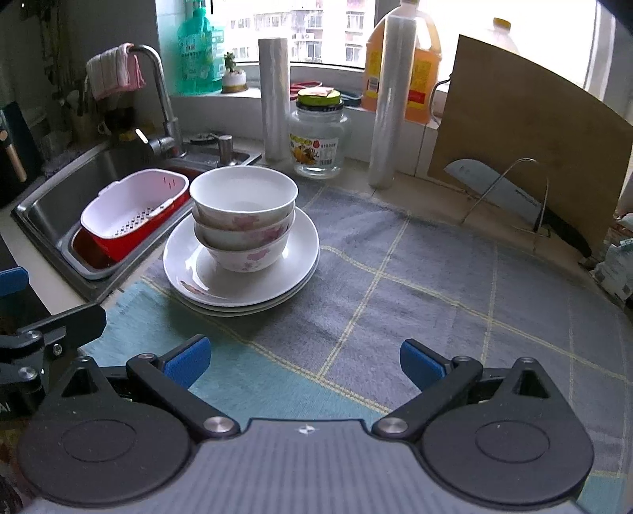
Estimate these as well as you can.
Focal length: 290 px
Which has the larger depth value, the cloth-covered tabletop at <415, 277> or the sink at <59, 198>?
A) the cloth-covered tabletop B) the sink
B
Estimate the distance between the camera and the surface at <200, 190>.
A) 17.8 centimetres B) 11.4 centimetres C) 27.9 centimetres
C
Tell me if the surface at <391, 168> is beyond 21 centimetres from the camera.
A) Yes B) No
A
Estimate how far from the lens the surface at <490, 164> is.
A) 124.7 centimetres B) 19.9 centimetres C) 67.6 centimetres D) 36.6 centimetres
D
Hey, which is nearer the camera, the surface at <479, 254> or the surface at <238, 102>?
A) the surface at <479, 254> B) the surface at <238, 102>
A
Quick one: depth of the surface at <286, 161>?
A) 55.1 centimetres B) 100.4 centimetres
A
